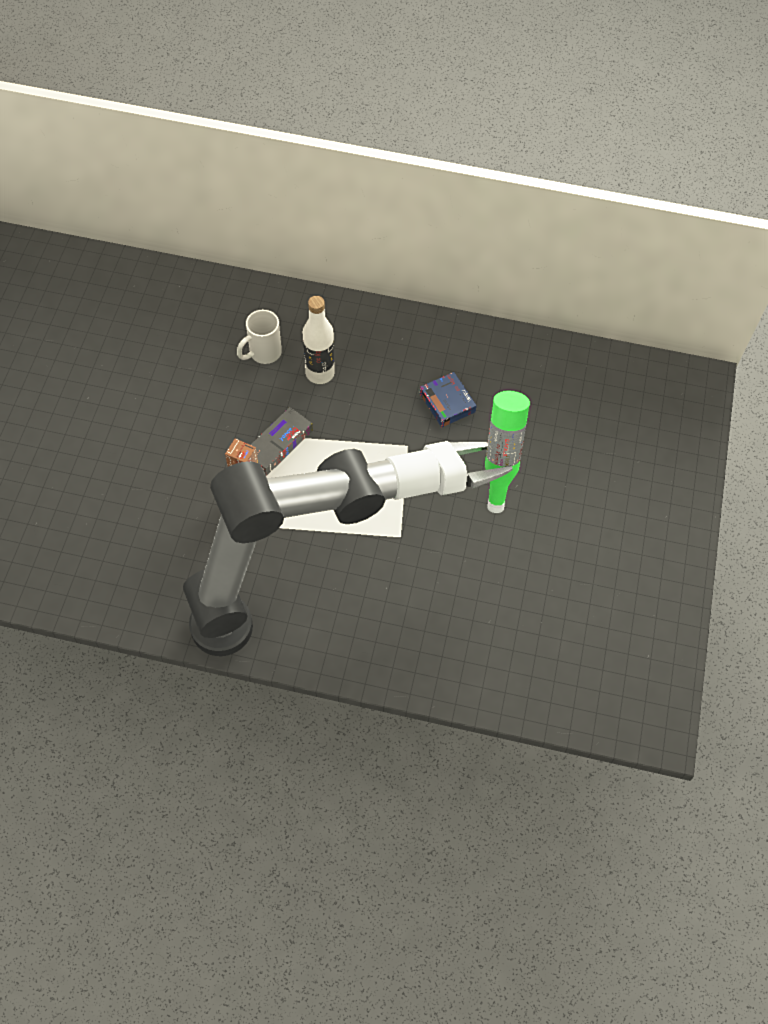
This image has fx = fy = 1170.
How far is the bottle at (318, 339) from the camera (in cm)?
230.1
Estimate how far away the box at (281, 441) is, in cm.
241.1
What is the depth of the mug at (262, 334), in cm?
238.5
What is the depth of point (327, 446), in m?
2.33
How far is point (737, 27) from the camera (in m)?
3.85
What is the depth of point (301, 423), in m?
2.32
